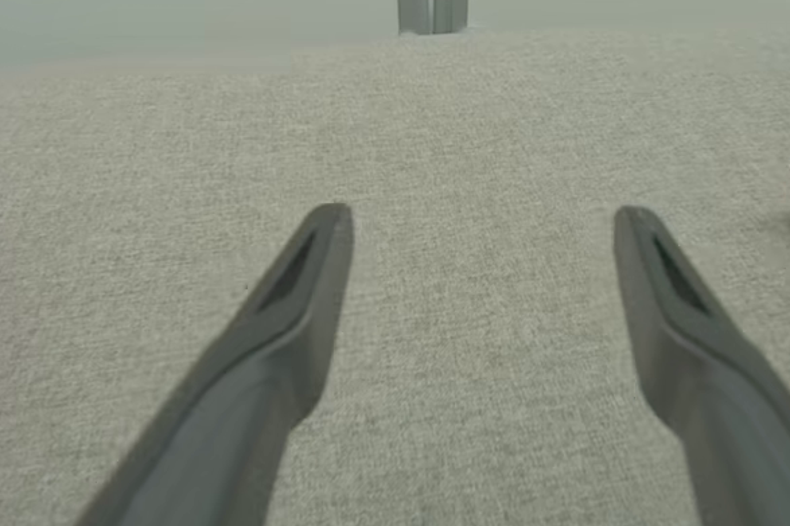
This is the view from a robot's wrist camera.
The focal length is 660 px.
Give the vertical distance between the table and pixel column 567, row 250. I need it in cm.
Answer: 0.0cm
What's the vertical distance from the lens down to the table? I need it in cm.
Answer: 15.6cm
